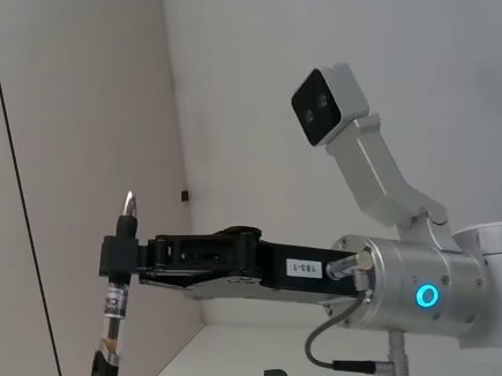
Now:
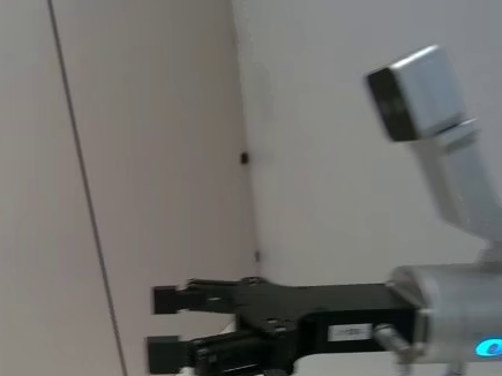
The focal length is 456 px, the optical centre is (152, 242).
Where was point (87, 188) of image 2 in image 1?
[29, 230]
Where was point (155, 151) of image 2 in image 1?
[97, 192]
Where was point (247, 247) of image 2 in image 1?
hidden
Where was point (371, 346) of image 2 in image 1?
moved
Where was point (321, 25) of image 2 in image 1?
[253, 75]
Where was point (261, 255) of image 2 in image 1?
hidden
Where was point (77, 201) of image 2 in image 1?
[20, 243]
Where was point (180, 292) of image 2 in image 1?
moved
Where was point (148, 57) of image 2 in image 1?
[90, 101]
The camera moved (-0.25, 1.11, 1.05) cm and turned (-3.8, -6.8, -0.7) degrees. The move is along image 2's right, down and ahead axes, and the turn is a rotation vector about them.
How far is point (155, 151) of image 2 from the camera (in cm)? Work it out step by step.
Same point in image 1: (97, 192)
Lens distortion: small
Corrected for the turn = (97, 192) rotated by (3.8, 6.8, 0.7) degrees = (152, 161)
Shift in y = 161 − 151 = 10 px
Pixels from centre = 161 − 242 = -81 px
Depth = (focal length × move down − pixels from centre × move ahead) ÷ shift = (456 × 1.11 − (-81) × 1.05) ÷ 10 = (506.16 − (-85.05)) ÷ 10 = 591.21 ÷ 10 = 59.1 cm
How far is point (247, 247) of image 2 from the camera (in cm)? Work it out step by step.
Same point in image 1: hidden, so can't triangulate
Estimated depth ≈ 81.4 cm
